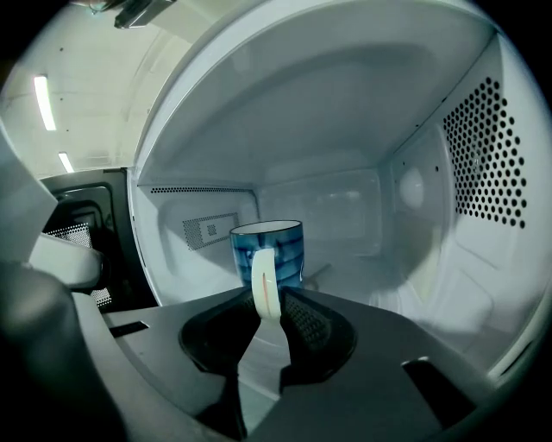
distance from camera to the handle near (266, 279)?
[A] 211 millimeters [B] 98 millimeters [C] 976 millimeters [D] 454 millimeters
B
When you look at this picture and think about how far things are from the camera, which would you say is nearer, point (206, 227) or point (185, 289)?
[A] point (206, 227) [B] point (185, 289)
B
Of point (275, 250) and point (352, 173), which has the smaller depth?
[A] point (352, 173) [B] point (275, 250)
B
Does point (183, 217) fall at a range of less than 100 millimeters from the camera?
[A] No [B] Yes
A
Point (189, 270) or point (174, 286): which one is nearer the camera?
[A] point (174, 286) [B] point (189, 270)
A
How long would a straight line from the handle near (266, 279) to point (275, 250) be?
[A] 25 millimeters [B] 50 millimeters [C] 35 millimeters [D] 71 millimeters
A
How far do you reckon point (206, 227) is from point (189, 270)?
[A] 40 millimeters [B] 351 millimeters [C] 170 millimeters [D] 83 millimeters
D
